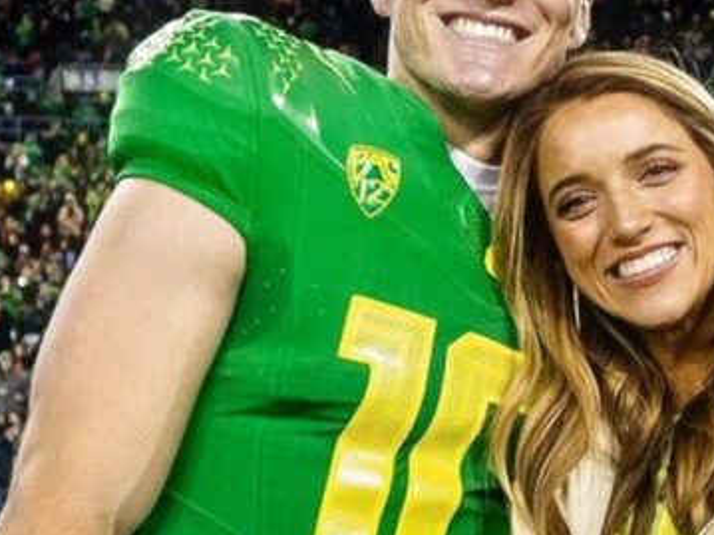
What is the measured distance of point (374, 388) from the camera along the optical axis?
2.43 metres

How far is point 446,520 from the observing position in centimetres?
250

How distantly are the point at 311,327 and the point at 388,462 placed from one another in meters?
0.19

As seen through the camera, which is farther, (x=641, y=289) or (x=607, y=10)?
(x=607, y=10)

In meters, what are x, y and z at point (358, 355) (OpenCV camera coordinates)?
(0.00, 0.10, 2.43)

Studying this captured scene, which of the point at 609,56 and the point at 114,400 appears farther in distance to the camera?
the point at 609,56

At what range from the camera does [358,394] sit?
2.42 metres

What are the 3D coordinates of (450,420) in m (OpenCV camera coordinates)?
(0.11, 0.19, 2.49)

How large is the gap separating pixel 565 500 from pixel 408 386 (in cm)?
23

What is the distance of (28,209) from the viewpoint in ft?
80.2

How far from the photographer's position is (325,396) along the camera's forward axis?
2.41 m

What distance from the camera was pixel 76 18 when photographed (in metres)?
30.8

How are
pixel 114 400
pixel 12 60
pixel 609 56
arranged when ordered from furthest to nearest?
pixel 12 60 → pixel 609 56 → pixel 114 400

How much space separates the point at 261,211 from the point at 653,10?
29.0 m

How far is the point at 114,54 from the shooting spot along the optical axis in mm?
29273

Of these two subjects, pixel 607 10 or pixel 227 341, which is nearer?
pixel 227 341

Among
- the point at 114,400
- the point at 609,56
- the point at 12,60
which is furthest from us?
the point at 12,60

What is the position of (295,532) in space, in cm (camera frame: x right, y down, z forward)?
(-7, 31, 240)

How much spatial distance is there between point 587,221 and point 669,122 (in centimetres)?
18

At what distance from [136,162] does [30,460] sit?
0.36 m

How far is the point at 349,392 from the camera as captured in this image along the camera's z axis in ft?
7.94

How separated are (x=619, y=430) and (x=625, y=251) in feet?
0.75

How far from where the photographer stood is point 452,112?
2.80 meters
